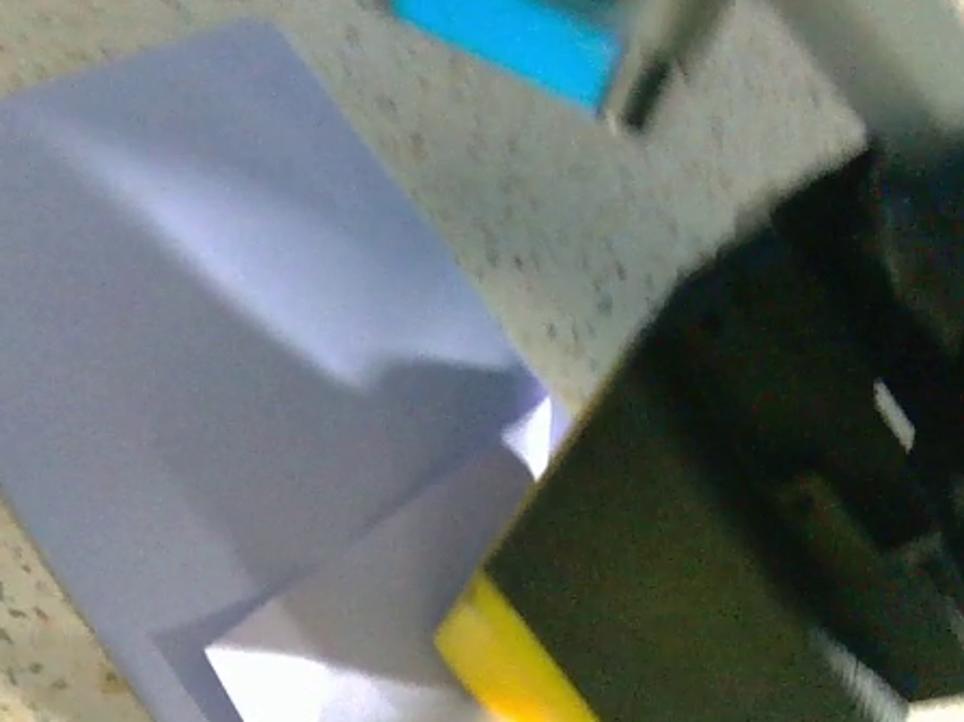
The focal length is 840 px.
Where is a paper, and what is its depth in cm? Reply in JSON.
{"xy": [242, 397], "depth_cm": 15.7}
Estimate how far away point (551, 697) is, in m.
0.12
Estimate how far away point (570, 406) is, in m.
0.17
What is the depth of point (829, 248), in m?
0.10
